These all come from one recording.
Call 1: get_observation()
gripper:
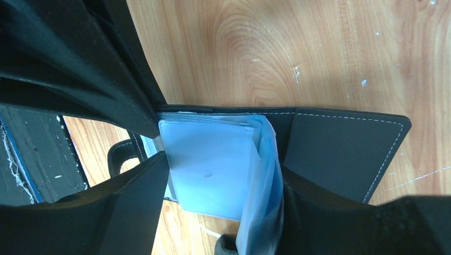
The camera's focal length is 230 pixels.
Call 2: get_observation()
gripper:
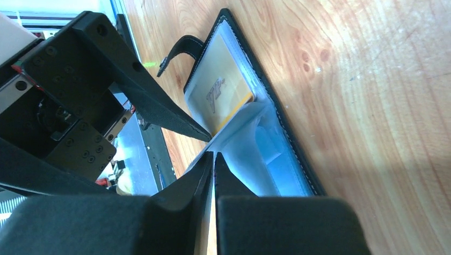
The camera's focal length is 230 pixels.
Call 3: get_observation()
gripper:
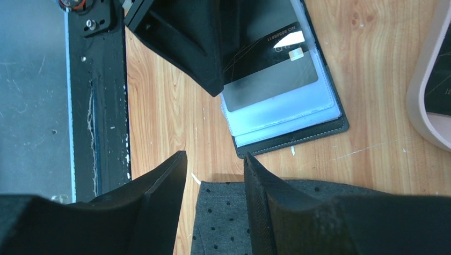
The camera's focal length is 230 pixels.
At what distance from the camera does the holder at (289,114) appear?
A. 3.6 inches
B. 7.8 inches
B.

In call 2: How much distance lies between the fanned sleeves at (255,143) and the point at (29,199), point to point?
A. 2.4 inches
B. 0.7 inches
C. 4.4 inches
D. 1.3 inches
C.

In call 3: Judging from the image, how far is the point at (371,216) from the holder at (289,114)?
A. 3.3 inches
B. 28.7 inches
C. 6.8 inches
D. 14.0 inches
C.

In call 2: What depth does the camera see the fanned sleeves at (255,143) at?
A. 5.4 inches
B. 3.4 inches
A.

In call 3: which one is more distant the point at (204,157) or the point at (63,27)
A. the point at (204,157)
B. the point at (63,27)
B.

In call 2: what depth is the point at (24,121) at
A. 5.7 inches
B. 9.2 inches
A.

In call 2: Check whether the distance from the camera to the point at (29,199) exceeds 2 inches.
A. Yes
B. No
B.

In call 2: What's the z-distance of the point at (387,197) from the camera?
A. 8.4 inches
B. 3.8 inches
B.

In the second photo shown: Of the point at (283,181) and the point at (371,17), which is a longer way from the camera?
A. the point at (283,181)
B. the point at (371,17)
A.

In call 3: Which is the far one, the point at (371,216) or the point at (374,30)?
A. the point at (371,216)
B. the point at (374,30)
B.

